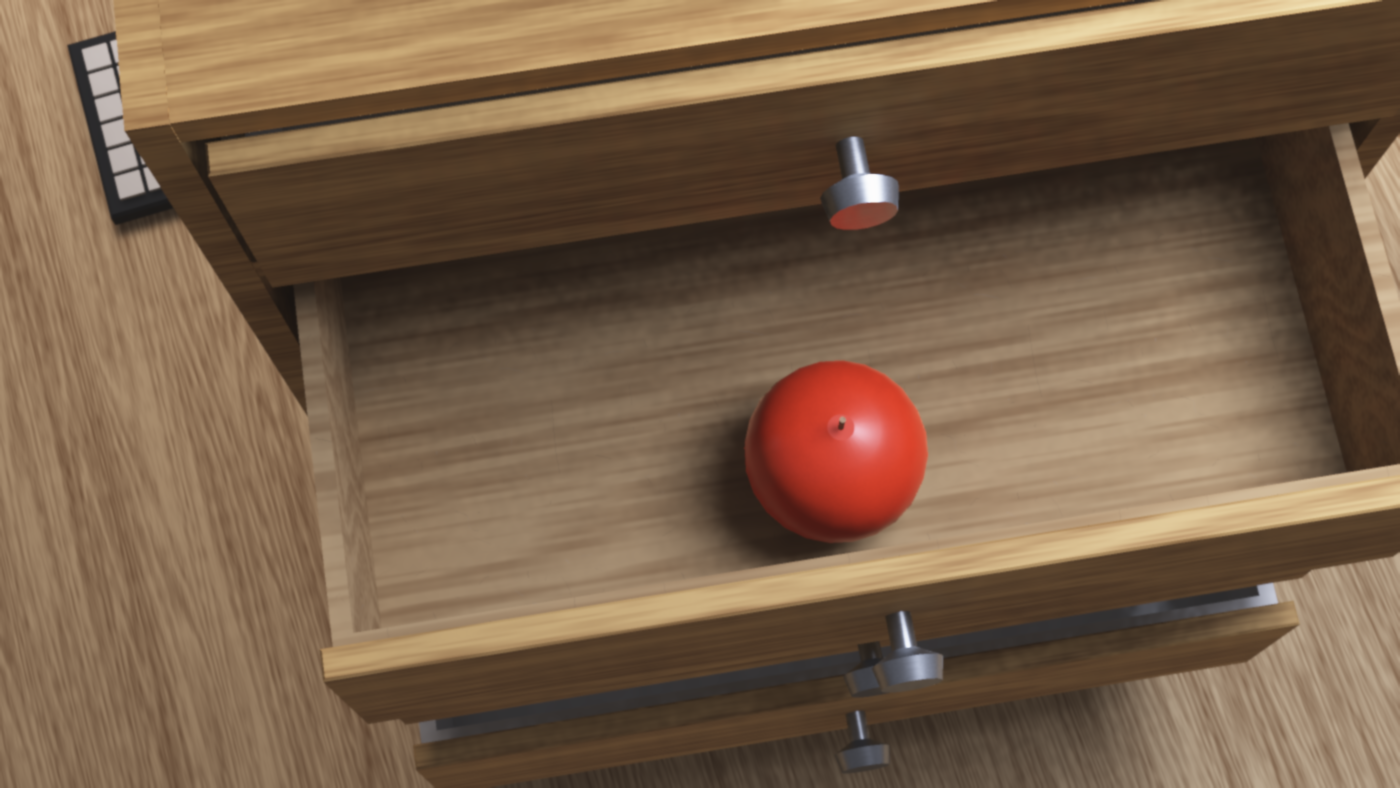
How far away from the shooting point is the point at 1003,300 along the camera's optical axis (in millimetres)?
874

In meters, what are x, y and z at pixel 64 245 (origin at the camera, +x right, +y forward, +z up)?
(-0.407, 1.291, 0.095)

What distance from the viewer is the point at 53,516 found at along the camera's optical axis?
4.055 ft

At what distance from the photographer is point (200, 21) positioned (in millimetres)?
651

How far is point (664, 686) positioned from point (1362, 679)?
0.44 meters

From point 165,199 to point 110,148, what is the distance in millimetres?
52

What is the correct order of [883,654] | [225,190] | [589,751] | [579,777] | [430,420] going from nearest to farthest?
[225,190] < [430,420] < [589,751] < [883,654] < [579,777]

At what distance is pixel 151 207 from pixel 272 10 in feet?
2.19

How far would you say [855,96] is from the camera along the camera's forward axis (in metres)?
0.68

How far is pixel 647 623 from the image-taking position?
72.8 centimetres

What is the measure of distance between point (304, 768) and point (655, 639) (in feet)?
1.66

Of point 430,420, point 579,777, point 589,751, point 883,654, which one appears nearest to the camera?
point 430,420

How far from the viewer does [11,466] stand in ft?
4.09

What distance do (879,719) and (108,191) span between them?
1.992 ft

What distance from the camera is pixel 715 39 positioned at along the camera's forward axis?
64.8 cm

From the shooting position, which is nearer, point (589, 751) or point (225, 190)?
point (225, 190)

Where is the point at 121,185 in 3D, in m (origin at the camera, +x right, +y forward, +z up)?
(-0.369, 1.285, 0.133)

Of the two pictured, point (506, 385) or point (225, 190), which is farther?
point (506, 385)

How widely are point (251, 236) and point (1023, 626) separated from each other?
0.53 metres

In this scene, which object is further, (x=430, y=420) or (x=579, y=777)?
(x=579, y=777)

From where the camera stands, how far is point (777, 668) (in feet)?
3.50

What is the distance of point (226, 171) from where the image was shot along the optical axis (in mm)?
653

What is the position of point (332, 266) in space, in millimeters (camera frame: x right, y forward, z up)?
(-135, 740, 47)
